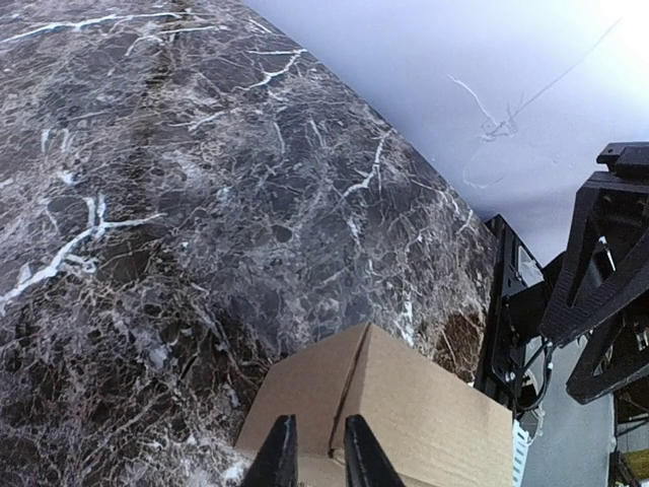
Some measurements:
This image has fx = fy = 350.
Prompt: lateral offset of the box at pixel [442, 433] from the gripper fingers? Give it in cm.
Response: About 4.9 cm right.

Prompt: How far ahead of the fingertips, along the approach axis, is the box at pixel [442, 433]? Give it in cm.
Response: Still 1.7 cm.

